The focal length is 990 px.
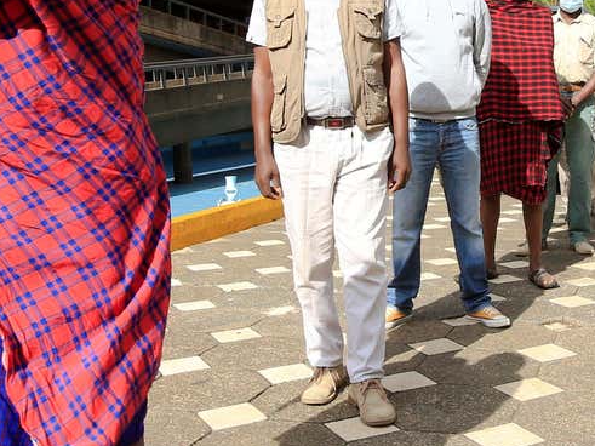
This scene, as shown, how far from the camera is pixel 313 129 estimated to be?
3407 mm

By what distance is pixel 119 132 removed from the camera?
5.95 ft

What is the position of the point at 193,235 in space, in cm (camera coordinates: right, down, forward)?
(-71, 9, 735)

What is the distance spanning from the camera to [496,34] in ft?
17.4

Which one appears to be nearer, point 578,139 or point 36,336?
point 36,336

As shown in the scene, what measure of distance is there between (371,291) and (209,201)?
10.6 meters

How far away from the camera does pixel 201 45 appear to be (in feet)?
91.9

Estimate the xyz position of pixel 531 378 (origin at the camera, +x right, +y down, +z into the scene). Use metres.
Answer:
(0.89, 0.59, 3.69)

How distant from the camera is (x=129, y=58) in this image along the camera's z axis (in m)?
1.84

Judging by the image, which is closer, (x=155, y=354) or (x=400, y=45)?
(x=155, y=354)

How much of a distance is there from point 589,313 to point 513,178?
3.13ft

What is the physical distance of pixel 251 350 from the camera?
433 centimetres

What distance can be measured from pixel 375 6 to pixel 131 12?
5.51ft

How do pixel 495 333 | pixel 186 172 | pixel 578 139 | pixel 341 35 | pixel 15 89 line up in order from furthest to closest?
1. pixel 186 172
2. pixel 578 139
3. pixel 495 333
4. pixel 341 35
5. pixel 15 89

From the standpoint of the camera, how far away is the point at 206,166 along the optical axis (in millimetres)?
23797

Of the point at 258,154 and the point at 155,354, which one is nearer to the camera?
the point at 155,354

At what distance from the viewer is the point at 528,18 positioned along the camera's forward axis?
5339 mm

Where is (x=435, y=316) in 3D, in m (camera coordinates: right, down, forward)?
(0.68, 0.46, 4.79)

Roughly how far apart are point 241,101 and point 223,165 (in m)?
3.89

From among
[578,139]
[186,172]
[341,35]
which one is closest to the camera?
[341,35]

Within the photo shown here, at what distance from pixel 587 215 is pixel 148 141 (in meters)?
5.00

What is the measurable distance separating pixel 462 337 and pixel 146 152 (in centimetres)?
275

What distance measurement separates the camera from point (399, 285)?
4.69 m
